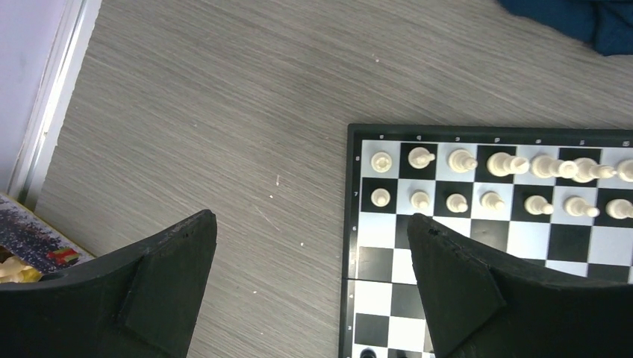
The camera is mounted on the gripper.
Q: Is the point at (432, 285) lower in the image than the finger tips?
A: yes
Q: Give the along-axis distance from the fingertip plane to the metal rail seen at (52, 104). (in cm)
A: 20.7 cm
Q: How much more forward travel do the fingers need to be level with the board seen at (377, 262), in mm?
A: 49 mm
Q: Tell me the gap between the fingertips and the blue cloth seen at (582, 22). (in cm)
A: 27.3 cm
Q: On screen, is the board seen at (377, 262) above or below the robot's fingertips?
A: below
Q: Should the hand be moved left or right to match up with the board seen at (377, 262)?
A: right
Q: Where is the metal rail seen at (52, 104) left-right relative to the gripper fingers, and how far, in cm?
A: left by 28.7 cm
